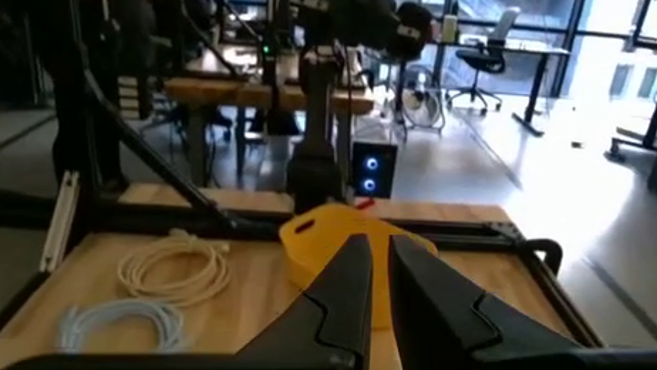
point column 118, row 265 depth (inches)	27.0
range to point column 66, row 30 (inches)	24.9
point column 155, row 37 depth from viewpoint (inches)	68.4
